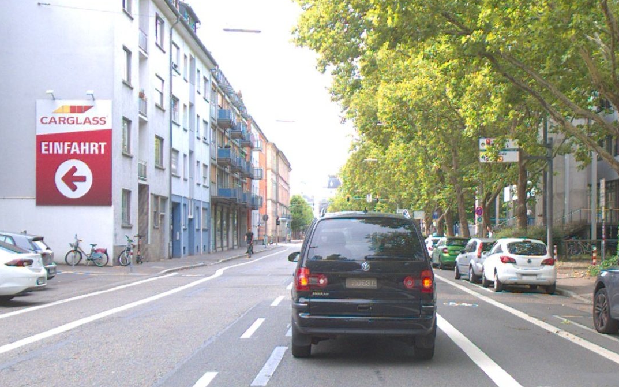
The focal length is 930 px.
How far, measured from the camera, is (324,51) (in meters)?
30.1

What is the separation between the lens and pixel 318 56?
99.0ft

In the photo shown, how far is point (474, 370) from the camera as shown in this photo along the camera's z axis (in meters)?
10.3

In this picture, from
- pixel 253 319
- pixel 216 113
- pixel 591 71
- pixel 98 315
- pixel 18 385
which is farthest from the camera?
pixel 216 113

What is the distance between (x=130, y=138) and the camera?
41213 mm

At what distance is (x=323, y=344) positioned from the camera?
11130 mm

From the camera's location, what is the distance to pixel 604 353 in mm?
12204

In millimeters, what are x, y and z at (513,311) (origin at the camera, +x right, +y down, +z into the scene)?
(4157, 2279, 18771)

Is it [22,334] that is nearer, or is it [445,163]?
[22,334]

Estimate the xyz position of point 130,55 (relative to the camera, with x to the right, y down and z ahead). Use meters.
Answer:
(-7.75, -5.71, 41.33)

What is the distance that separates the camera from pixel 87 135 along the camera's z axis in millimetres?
37987

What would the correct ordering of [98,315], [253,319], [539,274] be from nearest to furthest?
1. [253,319]
2. [98,315]
3. [539,274]

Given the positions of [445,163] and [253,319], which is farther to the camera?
[445,163]

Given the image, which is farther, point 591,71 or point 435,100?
point 435,100

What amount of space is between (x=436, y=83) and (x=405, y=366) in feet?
108

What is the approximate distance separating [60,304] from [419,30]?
16.4m

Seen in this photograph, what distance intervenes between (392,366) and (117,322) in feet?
22.1

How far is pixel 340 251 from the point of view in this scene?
10.8 m

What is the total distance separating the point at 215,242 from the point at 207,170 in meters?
6.73

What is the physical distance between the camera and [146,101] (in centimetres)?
4480

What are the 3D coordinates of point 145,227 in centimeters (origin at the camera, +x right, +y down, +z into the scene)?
(-776, 156, 4467)

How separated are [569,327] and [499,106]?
2220cm

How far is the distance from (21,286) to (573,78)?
20.6 meters
